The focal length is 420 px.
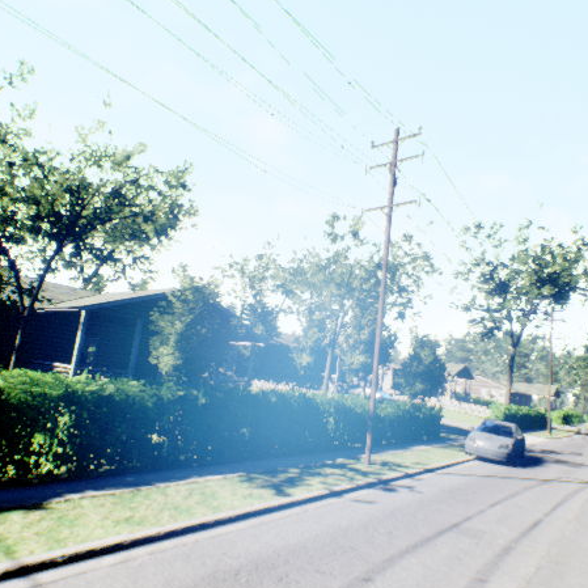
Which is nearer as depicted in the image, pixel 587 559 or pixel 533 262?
pixel 587 559

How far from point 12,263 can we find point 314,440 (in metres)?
11.1

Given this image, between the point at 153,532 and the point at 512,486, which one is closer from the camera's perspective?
the point at 153,532

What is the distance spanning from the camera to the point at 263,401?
12.9 metres

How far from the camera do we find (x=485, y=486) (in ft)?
39.7

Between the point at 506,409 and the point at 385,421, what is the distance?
20.2m

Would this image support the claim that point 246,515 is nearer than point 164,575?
No

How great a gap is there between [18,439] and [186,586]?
199 inches

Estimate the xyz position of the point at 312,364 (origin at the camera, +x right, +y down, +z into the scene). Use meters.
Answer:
(1.51, 5.67, 32.30)

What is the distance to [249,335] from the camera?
25.5 meters

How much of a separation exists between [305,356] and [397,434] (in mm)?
13848

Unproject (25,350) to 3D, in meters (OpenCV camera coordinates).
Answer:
(-13.05, 2.89, 21.26)

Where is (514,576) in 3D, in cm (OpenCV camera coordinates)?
(334, 431, 595)

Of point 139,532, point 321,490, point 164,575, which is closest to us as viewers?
point 164,575

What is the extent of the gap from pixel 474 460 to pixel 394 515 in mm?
10563

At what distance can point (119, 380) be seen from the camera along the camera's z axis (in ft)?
35.1

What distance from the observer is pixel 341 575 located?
5570 millimetres

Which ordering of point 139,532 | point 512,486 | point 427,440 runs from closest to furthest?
1. point 139,532
2. point 512,486
3. point 427,440

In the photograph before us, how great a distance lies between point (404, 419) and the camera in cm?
1951

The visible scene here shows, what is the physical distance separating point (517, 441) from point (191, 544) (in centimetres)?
1620

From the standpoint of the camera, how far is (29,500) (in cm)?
716

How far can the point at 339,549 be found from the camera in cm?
647

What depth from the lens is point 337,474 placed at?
11295 millimetres
